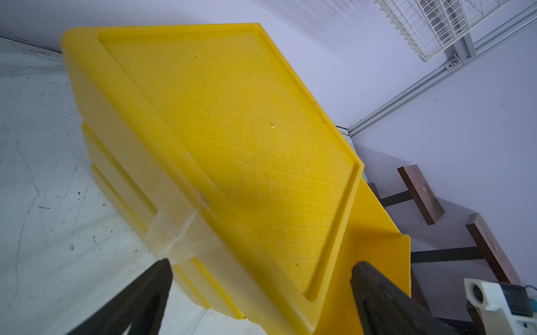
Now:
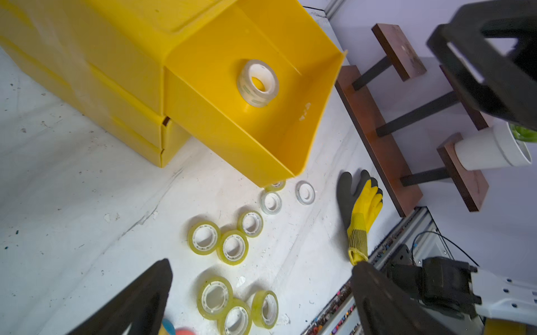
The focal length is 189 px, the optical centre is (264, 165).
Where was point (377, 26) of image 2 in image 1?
[402, 168]
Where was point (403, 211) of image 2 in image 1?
out of view
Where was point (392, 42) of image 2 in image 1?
[416, 184]
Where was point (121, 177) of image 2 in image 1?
hidden
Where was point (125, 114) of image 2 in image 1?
[197, 281]
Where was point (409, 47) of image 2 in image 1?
[427, 187]
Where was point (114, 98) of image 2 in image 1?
[198, 275]
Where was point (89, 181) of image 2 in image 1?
hidden
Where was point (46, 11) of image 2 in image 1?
[186, 230]
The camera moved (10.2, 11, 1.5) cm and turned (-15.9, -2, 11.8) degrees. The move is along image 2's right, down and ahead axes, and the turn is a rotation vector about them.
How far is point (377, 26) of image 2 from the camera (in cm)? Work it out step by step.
Match in image 1: (402, 168)
Lens distortion: small, but non-square pixels can throw off triangulation
Depth: about 46.5 cm
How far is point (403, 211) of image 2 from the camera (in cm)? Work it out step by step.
Match in image 1: out of view, so can't triangulate
Depth: about 54.1 cm
